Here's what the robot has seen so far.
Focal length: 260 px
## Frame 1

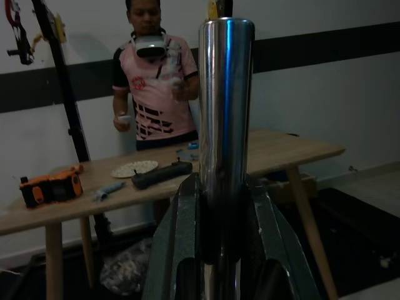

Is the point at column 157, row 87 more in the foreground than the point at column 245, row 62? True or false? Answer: false
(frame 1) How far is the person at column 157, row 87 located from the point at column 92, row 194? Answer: 60 cm
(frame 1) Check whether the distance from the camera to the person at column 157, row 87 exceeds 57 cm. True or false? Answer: true
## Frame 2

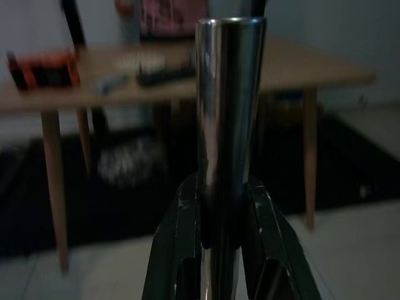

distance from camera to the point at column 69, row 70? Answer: 67 cm
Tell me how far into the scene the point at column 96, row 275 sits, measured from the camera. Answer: 91 cm
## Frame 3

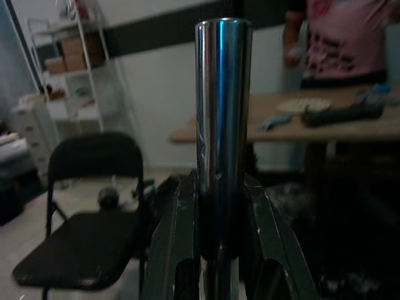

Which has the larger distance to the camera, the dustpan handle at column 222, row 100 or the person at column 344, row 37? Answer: the person
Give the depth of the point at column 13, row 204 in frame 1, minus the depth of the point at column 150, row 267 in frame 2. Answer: 73 cm
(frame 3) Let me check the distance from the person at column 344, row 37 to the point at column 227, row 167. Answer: 115 cm
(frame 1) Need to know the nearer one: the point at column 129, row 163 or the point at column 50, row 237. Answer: the point at column 50, row 237
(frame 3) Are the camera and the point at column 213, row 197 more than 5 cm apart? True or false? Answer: true
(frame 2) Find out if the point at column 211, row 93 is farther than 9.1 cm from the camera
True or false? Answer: false
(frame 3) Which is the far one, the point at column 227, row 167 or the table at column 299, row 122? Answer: the table at column 299, row 122
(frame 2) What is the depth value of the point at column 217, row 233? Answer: 9 cm
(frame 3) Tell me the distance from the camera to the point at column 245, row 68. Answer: 7 cm
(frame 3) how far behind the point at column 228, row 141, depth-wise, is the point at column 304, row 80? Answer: 109 cm
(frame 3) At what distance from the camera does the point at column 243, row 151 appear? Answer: 8 cm
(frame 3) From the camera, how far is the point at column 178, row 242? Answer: 6 cm
